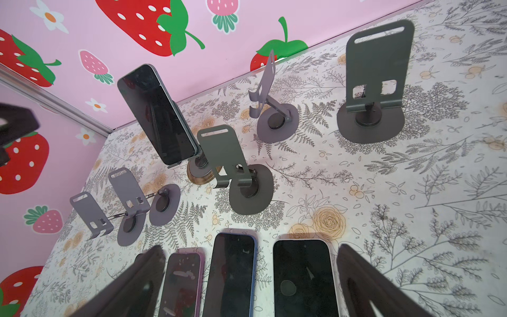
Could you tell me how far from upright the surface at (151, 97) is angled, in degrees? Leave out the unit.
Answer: 34
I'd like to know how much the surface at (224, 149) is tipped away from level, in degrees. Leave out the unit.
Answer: 64
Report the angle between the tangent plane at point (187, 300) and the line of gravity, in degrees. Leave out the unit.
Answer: 88
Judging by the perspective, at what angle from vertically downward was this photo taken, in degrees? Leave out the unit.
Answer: 38
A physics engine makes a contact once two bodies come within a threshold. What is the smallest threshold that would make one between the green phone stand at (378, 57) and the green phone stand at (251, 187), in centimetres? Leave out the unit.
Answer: 12.3
